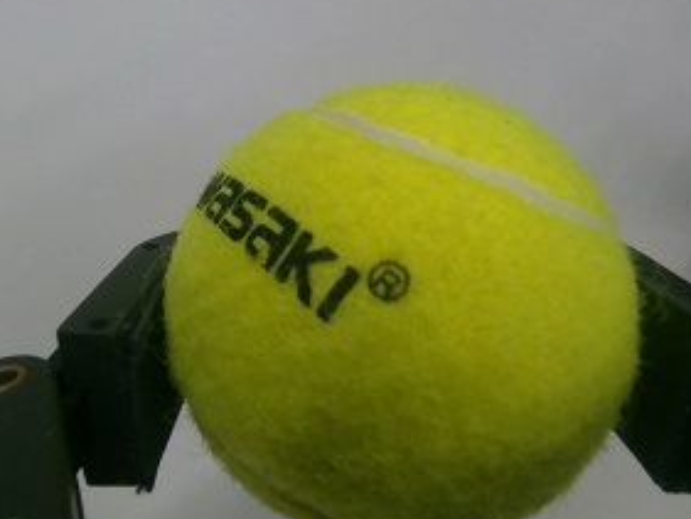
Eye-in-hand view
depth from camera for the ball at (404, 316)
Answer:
4.4 cm
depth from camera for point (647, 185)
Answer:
32.8 cm
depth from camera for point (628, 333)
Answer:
5.6 cm
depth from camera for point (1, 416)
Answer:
5.9 cm
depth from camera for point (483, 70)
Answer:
33.1 cm
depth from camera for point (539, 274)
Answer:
4.7 cm
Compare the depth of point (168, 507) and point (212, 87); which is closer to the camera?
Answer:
point (168, 507)
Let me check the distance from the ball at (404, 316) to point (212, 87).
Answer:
25.8 cm
